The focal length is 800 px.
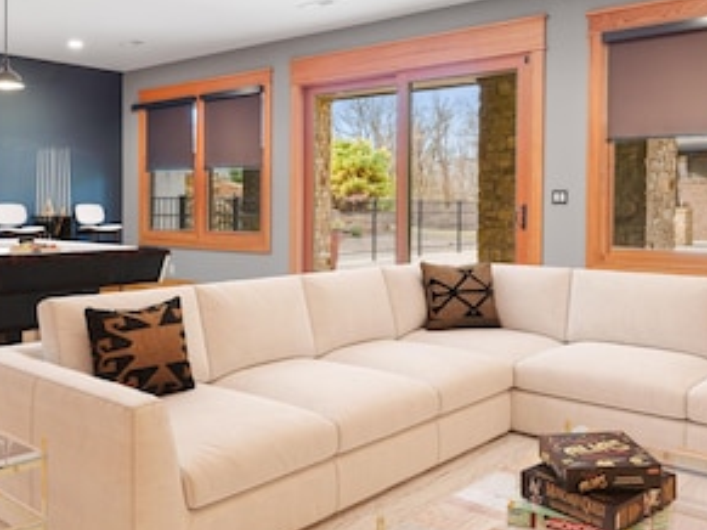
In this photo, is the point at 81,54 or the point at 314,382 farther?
the point at 81,54

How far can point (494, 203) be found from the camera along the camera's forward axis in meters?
8.37

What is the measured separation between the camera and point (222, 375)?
330 cm

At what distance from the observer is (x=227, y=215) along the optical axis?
915cm

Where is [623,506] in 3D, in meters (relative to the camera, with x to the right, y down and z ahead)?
(0.63, 0.59, 2.08)

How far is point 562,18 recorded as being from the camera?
6.66 metres

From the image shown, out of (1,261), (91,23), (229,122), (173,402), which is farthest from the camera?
(229,122)

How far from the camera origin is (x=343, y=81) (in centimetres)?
799

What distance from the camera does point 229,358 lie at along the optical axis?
11.0 ft

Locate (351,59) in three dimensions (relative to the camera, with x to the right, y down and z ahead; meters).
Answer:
(-0.07, -1.95, 7.86)

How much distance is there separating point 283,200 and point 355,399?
552 centimetres

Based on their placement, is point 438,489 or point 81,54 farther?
point 81,54

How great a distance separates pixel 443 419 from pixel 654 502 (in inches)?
55.3

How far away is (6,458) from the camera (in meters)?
2.19

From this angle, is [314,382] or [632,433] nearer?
[314,382]

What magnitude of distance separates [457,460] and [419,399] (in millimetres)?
481

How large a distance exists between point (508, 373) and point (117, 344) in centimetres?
205

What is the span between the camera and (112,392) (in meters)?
2.22

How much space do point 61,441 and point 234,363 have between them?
1169 mm

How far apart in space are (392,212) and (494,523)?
19.2ft

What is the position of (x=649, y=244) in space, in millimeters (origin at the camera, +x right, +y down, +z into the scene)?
(2136, -139, 6513)

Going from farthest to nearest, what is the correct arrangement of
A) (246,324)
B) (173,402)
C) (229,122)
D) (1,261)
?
(229,122)
(1,261)
(246,324)
(173,402)

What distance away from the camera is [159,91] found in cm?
966
